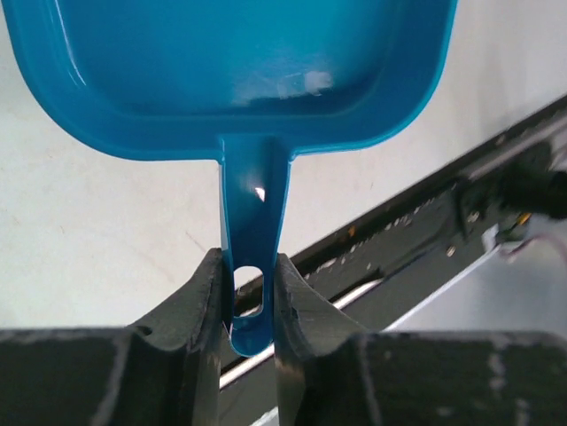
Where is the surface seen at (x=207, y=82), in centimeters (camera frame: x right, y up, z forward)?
(-2.4, 4.1, 11.8)

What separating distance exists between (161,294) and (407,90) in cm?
27.2

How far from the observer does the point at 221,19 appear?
0.112 metres

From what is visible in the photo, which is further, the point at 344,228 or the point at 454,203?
the point at 454,203

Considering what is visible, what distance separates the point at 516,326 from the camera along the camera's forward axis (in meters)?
0.621

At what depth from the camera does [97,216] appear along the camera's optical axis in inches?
11.35

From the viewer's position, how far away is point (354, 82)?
5.08 inches

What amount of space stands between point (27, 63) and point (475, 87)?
512mm

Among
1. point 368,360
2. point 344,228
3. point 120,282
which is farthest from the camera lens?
point 344,228

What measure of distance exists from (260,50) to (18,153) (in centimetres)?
22.6

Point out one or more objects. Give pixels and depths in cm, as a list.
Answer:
- pan (234, 63): 11.8 cm

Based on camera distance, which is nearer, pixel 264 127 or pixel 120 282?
pixel 264 127

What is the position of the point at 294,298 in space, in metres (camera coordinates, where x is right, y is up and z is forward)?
(0.003, -0.021, 0.094)

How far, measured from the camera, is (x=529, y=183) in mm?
496

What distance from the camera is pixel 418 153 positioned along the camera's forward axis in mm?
455

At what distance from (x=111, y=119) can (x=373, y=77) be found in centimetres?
8.5

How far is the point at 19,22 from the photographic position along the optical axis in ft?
0.273

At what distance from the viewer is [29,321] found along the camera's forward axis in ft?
0.904
